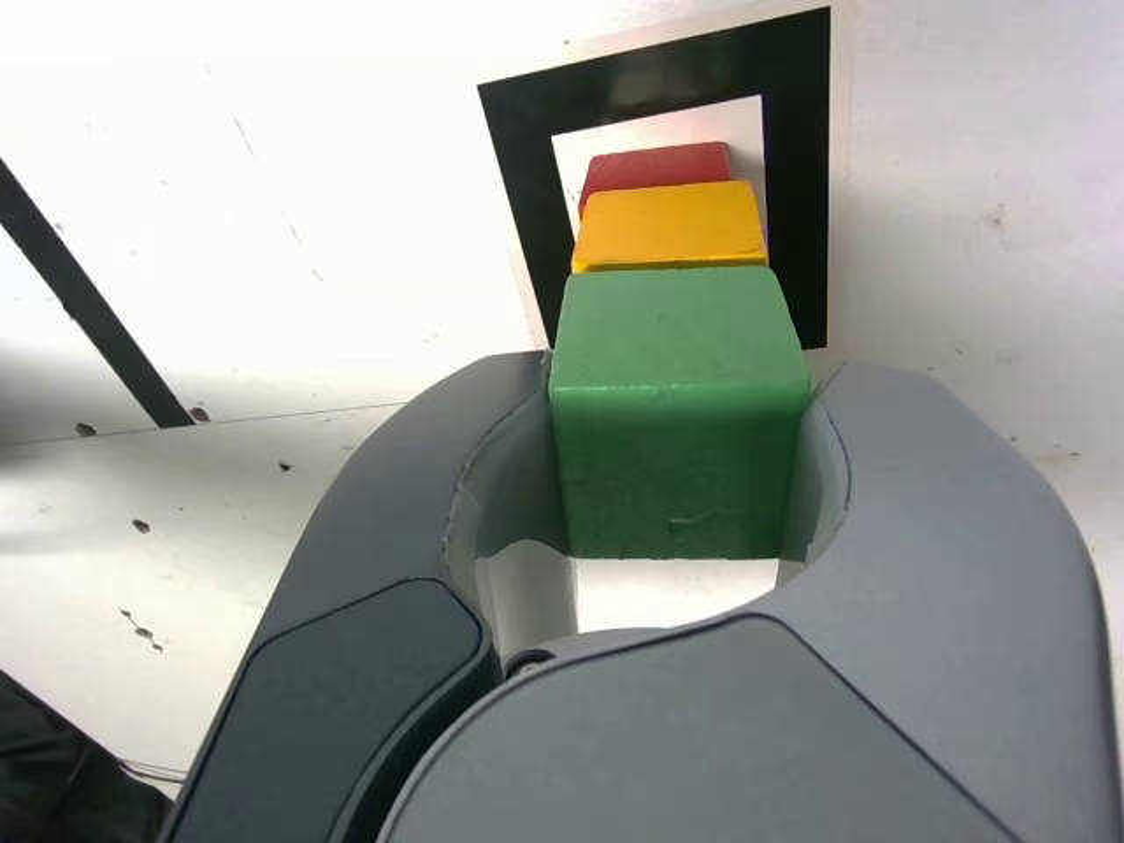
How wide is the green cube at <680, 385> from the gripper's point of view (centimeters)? 3.5 cm
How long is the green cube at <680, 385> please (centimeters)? 5.0 cm
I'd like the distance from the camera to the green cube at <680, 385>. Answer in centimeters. 9.8 cm
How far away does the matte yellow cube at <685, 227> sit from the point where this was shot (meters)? 0.149 m
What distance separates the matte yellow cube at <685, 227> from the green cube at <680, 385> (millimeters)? 64 mm
